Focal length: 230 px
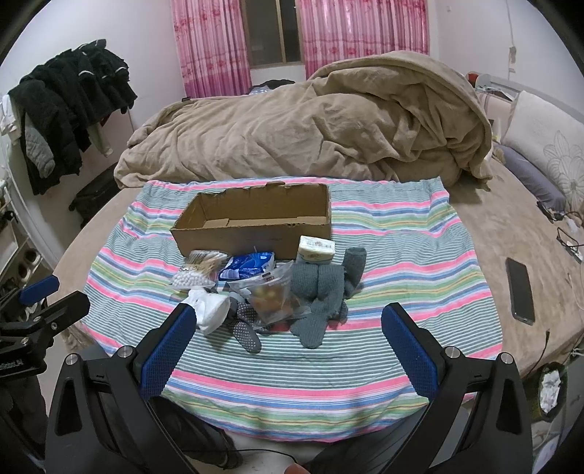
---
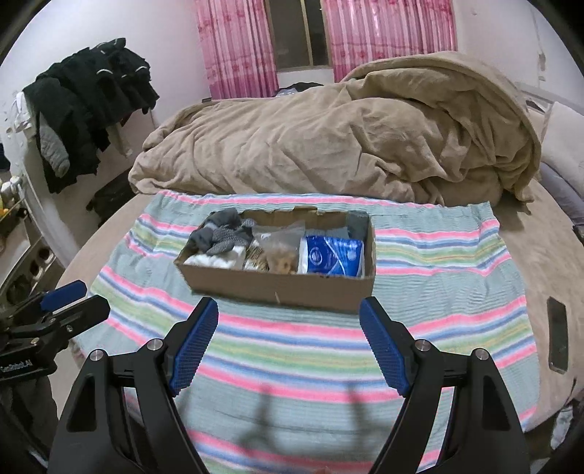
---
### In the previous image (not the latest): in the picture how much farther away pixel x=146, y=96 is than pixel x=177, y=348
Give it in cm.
161.0 cm

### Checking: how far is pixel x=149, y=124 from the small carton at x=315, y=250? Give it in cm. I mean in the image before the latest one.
82.5 cm

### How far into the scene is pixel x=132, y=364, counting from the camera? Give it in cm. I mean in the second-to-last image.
5.8 cm

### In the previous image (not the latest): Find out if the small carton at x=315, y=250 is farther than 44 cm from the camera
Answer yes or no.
No

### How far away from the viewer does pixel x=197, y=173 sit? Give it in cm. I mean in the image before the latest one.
59.0 cm

